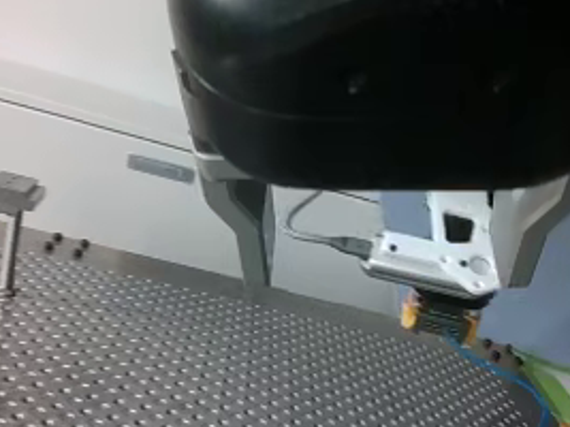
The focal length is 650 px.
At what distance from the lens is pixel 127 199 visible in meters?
1.219

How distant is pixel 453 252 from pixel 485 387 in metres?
0.364

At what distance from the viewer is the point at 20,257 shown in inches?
27.04

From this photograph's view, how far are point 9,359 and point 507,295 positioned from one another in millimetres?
689

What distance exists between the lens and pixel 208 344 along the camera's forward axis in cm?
61.7

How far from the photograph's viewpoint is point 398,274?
1.280 feet

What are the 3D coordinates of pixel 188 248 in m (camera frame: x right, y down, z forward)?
(-0.181, 0.067, 1.248)

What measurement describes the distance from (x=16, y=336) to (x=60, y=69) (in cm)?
90.0

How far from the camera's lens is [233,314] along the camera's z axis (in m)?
0.690

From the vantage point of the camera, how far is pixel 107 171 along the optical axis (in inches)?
47.44

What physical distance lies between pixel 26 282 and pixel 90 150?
59.1 cm

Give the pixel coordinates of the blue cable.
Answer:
[507,378]

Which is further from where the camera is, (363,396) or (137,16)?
(137,16)

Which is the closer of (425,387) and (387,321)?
(425,387)

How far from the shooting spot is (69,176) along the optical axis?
3.960 ft

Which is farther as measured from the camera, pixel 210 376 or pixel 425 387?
pixel 425 387

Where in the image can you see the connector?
(436, 310)

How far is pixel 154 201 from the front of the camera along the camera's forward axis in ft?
4.004

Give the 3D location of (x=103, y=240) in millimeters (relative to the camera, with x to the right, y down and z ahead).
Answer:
(-337, 51, 1242)
